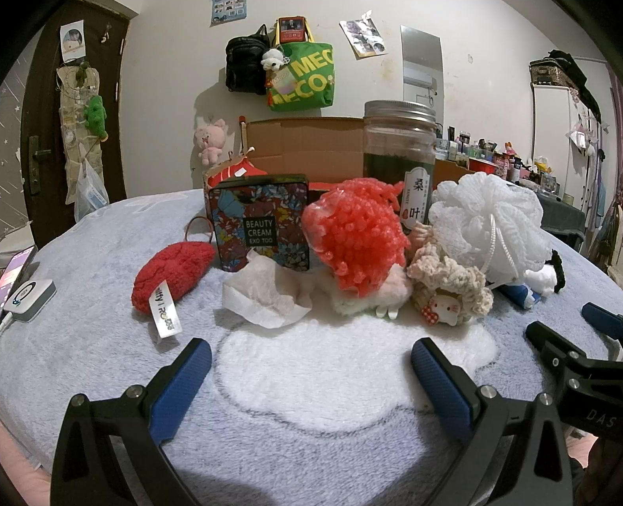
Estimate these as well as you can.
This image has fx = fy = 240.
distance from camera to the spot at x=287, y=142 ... 45 cm.
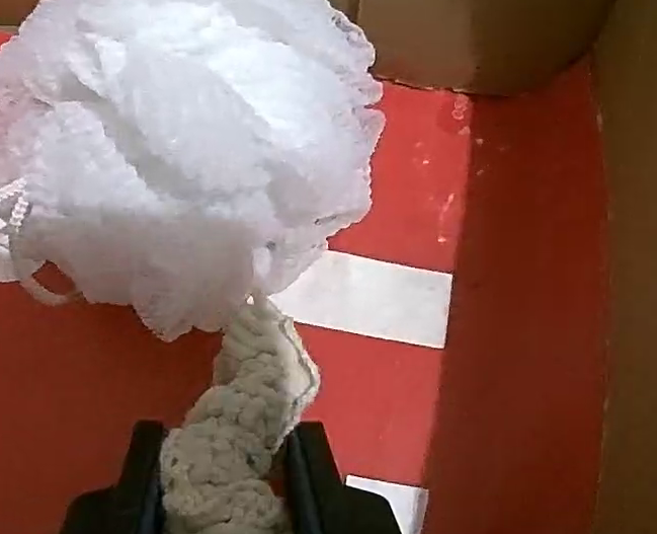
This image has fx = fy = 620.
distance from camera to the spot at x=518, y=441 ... 13 cm.
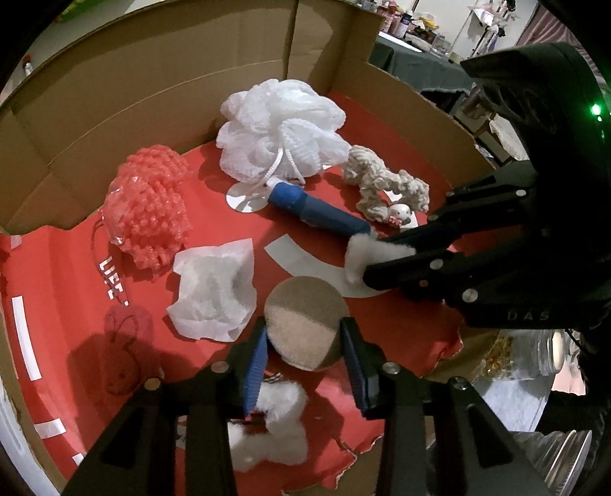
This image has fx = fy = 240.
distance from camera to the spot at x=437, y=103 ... 116 cm.
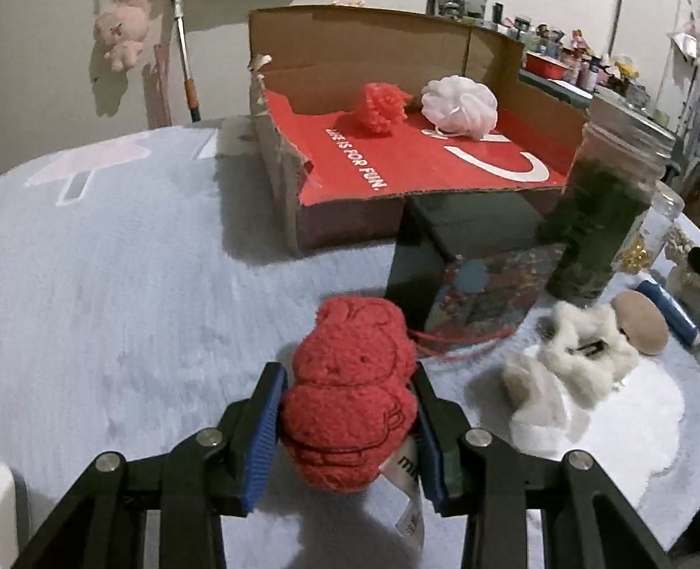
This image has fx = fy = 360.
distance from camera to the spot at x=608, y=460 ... 12 cm.
